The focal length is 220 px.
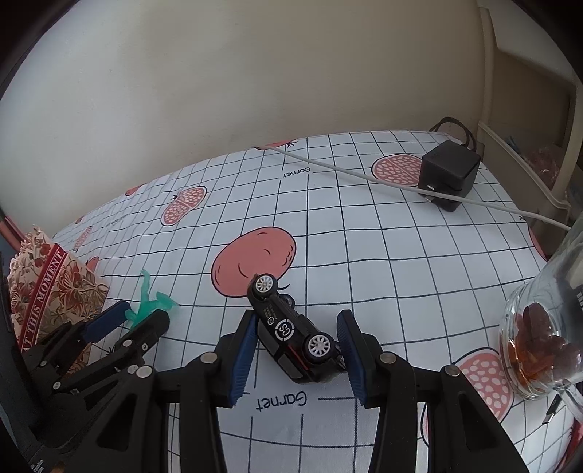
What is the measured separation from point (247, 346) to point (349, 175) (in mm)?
185

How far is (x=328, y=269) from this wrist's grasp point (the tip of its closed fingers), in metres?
0.042

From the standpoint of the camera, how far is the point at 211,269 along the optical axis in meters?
0.175

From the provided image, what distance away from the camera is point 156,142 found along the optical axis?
0.335m

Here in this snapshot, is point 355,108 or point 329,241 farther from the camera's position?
point 355,108

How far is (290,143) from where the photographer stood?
27.4 cm

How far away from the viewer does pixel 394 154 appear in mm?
220

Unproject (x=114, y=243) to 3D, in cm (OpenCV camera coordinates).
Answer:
(-26.4, -1.8, 24.8)

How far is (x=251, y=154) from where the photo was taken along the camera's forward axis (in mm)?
280

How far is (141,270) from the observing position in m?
0.197

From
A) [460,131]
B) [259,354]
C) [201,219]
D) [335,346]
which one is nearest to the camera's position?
[335,346]

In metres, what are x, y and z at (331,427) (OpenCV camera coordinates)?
(0.019, 0.091, 0.092)

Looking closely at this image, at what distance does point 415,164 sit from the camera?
0.203m

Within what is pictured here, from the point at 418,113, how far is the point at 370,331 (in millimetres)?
354

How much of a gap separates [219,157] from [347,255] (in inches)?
9.88

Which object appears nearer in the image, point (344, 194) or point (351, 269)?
point (351, 269)

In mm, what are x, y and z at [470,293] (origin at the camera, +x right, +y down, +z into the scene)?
(117, 25, 115)

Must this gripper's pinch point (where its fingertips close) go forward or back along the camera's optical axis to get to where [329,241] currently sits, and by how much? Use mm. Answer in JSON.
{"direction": "forward", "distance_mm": 36}

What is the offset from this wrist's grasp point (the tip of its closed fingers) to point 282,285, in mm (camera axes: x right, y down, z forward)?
(-10, -16, 23)

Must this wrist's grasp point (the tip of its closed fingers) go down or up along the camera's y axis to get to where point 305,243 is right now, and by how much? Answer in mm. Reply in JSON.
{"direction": "up", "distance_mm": 46}

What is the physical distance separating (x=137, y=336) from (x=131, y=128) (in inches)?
16.60

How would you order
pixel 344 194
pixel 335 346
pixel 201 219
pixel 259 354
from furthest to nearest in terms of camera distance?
1. pixel 201 219
2. pixel 344 194
3. pixel 259 354
4. pixel 335 346

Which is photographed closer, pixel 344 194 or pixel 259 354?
pixel 259 354

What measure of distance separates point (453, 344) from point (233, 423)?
0.453ft

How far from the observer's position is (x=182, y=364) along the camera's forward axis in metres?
0.130

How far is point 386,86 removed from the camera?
247mm

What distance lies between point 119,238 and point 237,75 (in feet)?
0.986
